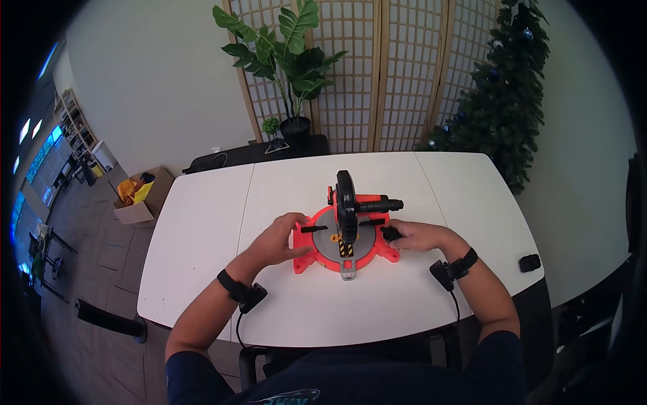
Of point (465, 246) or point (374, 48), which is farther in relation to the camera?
point (374, 48)

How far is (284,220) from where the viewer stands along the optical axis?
1.374 ft

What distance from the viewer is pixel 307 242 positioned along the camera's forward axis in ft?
1.60

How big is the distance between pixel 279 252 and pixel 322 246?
0.401 feet

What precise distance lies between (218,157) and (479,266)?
1.50 m

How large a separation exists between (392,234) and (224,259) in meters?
0.43

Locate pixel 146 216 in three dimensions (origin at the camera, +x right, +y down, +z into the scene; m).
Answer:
(-1.543, 0.088, 1.247)

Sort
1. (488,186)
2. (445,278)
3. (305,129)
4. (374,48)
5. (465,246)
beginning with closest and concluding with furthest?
(465,246) < (445,278) < (488,186) < (374,48) < (305,129)

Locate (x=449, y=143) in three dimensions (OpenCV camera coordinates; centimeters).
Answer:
(71.5, -36.6, 103.1)

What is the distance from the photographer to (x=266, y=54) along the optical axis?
784 millimetres

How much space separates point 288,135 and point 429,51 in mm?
1019

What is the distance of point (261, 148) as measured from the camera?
1296 millimetres

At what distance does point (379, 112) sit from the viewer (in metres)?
1.20

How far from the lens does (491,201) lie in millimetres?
563

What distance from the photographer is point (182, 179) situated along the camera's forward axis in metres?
0.71

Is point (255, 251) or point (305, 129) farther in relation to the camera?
point (305, 129)

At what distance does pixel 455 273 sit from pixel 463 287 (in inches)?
1.40

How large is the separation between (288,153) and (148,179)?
1.49m

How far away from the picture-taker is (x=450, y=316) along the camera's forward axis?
1.241 ft

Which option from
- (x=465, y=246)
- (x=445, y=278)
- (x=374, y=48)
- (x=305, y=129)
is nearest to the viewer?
(x=465, y=246)

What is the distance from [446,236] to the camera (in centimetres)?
34.5

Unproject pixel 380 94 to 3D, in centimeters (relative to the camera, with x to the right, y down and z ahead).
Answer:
(31.5, -67.2, 109.1)
